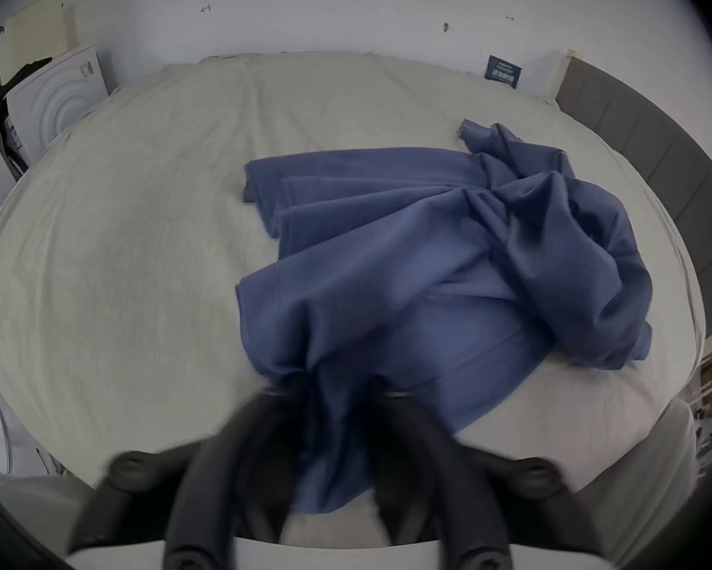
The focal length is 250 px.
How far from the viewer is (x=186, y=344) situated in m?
0.11

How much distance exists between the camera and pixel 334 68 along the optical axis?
1.295 ft

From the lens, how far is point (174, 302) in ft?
0.39

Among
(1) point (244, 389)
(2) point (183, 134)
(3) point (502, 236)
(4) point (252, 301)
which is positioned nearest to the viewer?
(1) point (244, 389)

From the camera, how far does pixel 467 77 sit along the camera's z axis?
1.857 ft

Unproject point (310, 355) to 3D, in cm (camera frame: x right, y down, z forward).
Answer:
(-2.3, 3.6, 12.0)

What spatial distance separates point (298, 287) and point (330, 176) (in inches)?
4.07

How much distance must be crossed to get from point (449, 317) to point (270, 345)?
0.367 ft

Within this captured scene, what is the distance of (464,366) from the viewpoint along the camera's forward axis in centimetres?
14.3

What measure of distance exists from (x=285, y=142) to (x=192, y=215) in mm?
116

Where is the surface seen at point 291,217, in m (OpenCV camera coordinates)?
(-0.041, -0.042, 0.147)

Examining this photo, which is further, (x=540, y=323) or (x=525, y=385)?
(x=540, y=323)

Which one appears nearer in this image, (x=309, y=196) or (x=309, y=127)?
(x=309, y=196)

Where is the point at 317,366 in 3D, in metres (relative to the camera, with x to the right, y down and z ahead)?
(-0.020, 0.042, 0.123)

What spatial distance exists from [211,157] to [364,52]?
2.800 ft

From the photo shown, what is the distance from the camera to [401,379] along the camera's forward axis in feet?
0.45

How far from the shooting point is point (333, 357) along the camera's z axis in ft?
0.42

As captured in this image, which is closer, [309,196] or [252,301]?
[252,301]

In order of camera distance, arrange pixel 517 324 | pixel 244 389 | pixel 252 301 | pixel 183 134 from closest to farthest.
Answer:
pixel 244 389 → pixel 252 301 → pixel 517 324 → pixel 183 134

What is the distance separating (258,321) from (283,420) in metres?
0.06

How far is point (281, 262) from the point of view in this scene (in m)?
0.14

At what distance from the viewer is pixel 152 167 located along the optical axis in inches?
7.03

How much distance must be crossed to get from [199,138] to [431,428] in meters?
0.32
